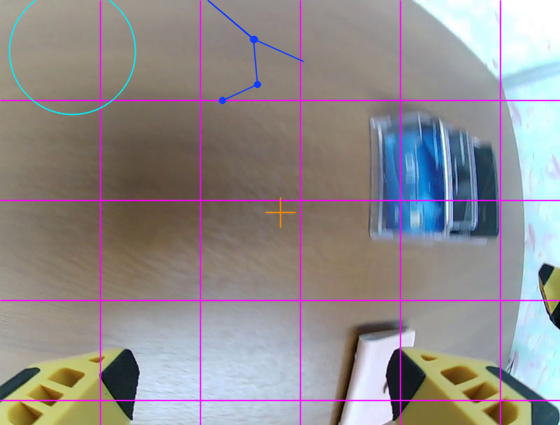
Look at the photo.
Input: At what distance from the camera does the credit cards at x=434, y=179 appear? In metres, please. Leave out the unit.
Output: 0.205
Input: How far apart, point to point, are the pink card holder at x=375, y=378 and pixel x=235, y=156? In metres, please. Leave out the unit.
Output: 0.214
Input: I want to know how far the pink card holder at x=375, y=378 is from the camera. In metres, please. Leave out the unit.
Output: 0.215
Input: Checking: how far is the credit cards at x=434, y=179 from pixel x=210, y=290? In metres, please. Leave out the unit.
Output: 0.187
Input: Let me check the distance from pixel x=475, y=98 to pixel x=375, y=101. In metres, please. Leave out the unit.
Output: 0.260
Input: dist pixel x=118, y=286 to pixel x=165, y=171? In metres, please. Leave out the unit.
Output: 0.076
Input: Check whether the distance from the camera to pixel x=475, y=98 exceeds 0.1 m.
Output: Yes
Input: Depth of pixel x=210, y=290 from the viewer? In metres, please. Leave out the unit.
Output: 0.179
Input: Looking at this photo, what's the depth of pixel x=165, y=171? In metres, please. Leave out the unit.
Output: 0.174
